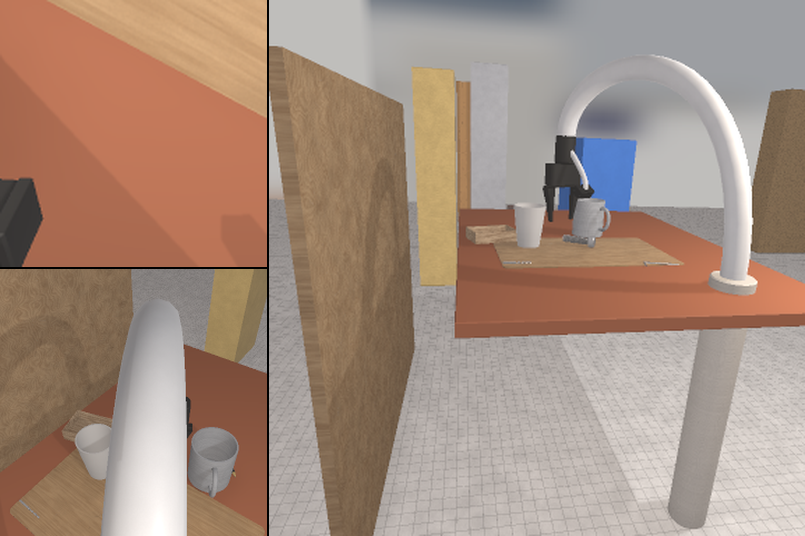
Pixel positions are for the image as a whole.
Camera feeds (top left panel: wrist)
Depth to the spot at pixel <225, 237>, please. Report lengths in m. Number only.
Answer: 0.182
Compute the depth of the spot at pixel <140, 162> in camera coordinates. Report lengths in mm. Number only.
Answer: 170
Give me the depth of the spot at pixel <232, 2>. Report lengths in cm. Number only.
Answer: 13.6
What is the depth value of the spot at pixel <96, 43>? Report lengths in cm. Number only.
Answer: 15.1
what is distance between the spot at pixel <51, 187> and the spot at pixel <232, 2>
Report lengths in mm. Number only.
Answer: 81
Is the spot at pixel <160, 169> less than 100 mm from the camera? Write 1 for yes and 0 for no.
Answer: 0
